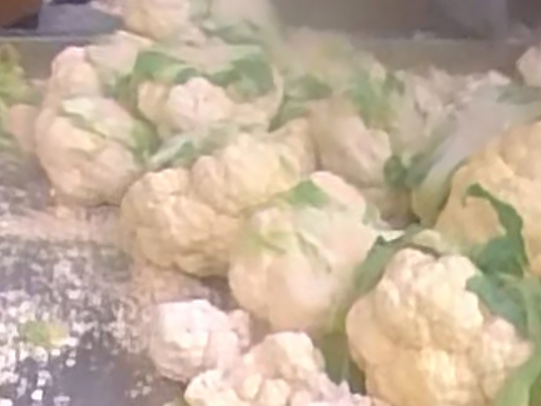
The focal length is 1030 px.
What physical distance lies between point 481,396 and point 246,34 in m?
0.556

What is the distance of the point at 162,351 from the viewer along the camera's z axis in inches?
28.05

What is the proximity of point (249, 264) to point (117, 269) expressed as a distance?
18.5cm

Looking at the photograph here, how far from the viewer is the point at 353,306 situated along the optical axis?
2.205 feet

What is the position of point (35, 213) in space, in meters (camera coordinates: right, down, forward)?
(-0.223, 0.010, 0.972)

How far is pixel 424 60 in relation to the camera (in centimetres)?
126.9

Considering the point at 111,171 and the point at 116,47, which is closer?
the point at 111,171

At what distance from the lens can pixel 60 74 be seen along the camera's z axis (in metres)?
1.076

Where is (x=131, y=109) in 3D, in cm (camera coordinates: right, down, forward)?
(-14.0, -9.4, 103.4)

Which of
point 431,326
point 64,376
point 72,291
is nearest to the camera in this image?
point 431,326

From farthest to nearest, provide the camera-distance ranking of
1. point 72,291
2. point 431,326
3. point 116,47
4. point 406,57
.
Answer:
point 406,57 > point 116,47 > point 72,291 > point 431,326

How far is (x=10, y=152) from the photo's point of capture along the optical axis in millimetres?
1111

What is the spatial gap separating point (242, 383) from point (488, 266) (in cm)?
17.6

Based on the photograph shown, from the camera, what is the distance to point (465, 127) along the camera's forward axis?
3.018ft

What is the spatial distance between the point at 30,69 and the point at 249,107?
1.347 ft

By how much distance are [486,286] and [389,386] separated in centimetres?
8.6

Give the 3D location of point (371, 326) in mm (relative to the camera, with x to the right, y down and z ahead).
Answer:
(62, 76, 644)

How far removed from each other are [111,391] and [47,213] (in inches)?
11.67

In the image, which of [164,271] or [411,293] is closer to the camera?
[411,293]

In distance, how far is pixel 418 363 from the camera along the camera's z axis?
617 mm

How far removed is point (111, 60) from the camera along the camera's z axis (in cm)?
108.3

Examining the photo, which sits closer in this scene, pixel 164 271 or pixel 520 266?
pixel 520 266

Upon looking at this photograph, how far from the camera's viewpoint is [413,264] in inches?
25.00
